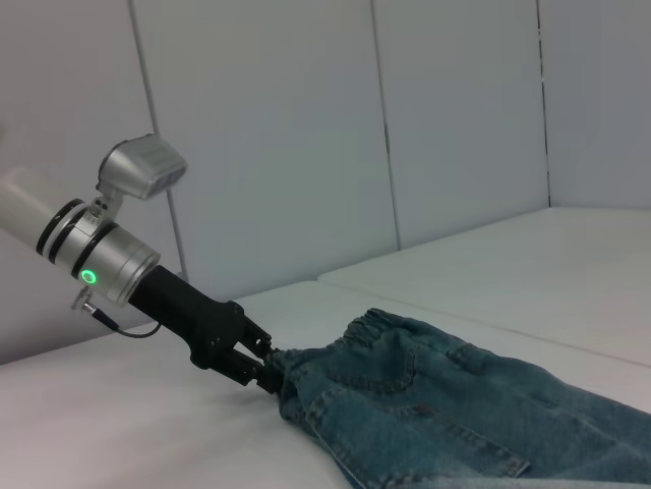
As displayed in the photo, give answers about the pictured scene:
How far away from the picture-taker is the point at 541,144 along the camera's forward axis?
126.5cm

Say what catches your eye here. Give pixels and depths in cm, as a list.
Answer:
- waistband (305, 372): 51.1 cm

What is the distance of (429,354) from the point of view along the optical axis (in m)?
0.520

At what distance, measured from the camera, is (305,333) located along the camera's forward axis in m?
0.730

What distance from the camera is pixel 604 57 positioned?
1.123 meters

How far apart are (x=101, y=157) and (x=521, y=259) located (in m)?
0.617

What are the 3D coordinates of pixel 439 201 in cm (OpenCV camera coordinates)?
(20.1, -8.3, 114.5)

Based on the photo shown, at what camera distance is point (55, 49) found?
79.6cm

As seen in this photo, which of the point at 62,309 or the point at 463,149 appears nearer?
the point at 62,309

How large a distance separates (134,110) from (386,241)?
472 millimetres

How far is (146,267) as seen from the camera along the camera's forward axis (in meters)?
0.507

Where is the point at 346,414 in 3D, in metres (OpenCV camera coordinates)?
(0.010, 0.123, 0.453)

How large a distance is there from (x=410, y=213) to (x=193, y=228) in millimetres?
403

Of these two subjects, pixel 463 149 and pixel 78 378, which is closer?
pixel 78 378

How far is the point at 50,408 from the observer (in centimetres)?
61.9

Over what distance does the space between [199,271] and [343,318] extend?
263mm

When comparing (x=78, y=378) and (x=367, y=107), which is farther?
(x=367, y=107)

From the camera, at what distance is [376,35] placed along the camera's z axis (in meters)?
1.036
